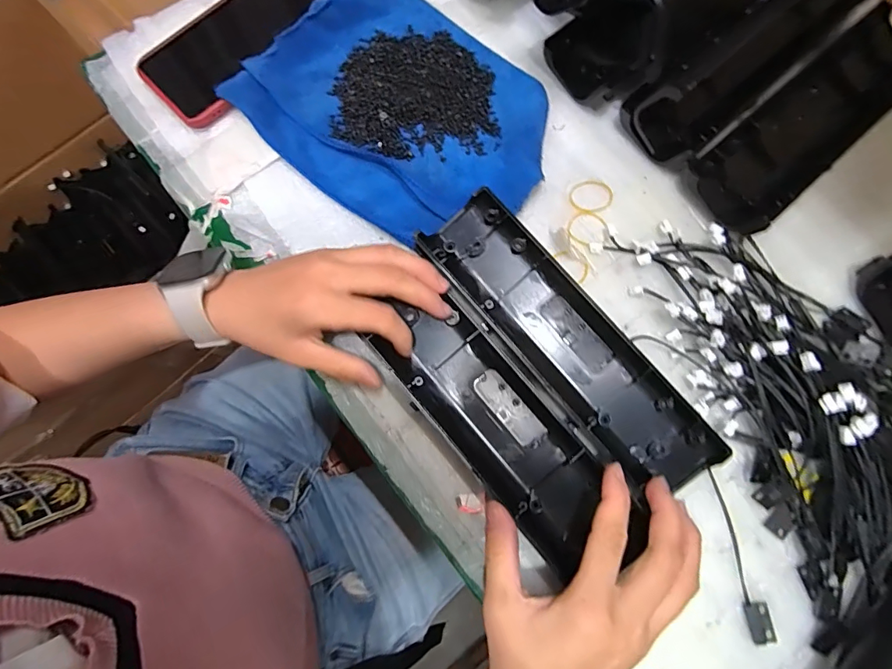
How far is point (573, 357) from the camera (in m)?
0.303
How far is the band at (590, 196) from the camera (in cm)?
35.5
